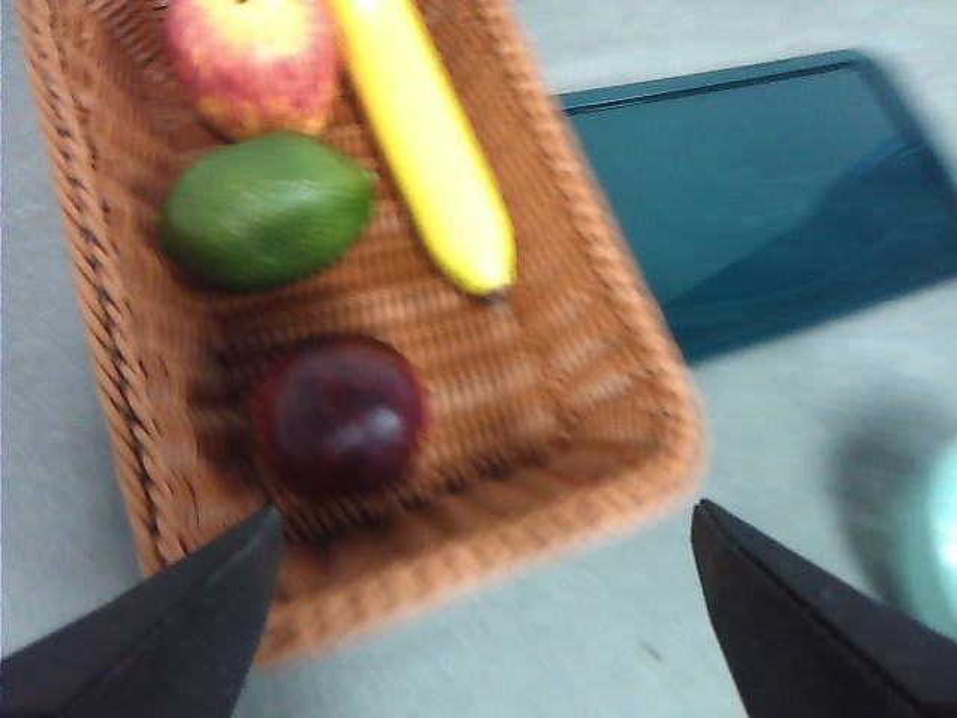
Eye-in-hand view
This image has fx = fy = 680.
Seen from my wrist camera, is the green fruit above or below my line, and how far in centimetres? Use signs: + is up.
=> 3
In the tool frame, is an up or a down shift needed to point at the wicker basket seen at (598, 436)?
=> down
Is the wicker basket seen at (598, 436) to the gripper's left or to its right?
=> right
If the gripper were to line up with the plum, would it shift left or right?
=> left
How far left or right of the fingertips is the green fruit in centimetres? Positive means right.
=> -8
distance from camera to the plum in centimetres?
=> 23
